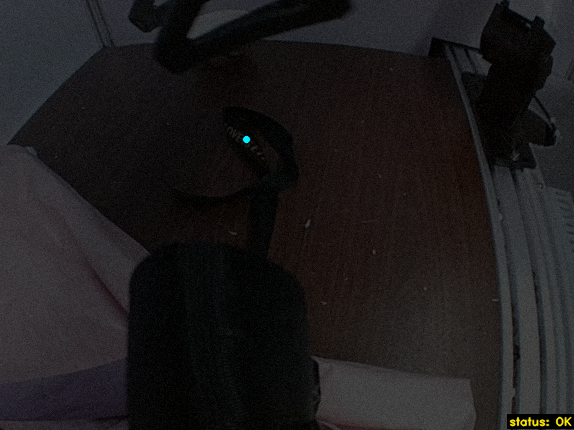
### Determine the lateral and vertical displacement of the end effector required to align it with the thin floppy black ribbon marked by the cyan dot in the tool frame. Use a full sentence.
Getting the TCP in line with the thin floppy black ribbon marked by the cyan dot takes 29 mm left and 5 mm up.

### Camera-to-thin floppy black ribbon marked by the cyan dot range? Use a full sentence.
The thin floppy black ribbon marked by the cyan dot lies at roughly 353 mm from the camera.

